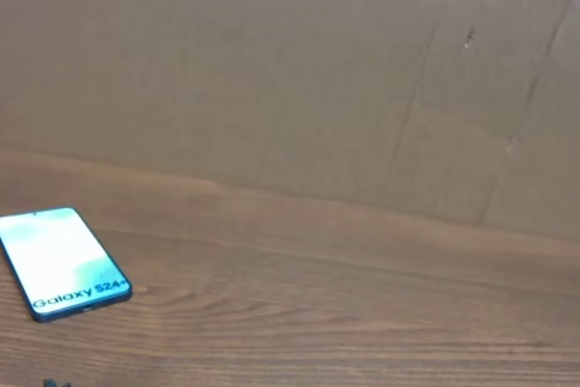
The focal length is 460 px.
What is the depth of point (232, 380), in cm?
32.2
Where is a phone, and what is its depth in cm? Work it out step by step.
Position in the image: (68, 275)
Edges: (15, 279), (99, 242)
Apparent size = √((99 - 15)² + (279 - 242)²) = 92 px
Real size ≈ 7.6 cm
Depth = focal length × real size / apparent size = 460 × 7.6 / 92 = 38.0 cm
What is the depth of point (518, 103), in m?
0.574
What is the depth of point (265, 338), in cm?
36.6
